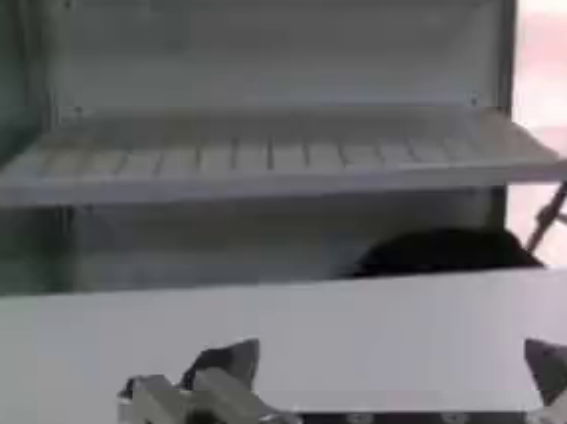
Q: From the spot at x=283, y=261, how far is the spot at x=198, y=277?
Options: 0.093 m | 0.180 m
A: 0.180 m
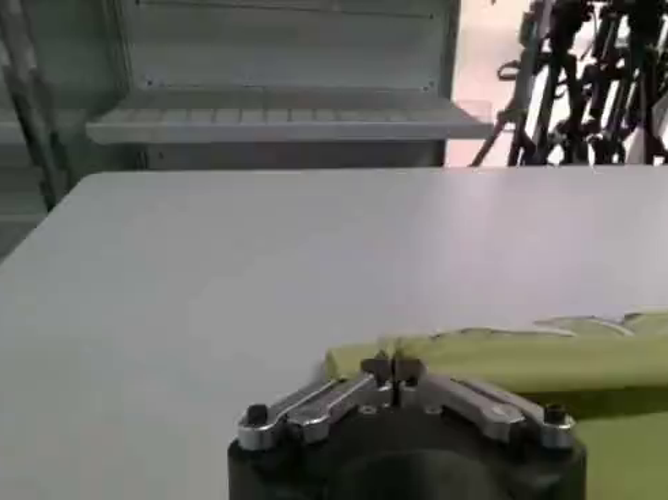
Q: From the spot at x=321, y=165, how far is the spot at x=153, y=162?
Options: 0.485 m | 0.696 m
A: 0.485 m
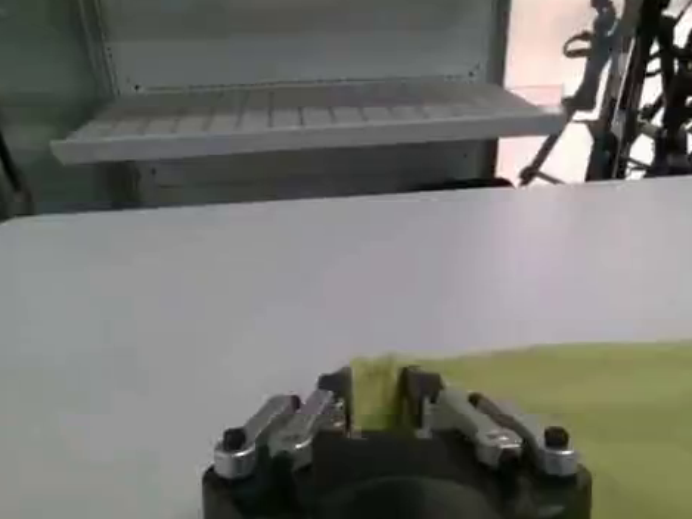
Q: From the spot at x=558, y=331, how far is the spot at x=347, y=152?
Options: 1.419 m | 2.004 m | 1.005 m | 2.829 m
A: 1.005 m
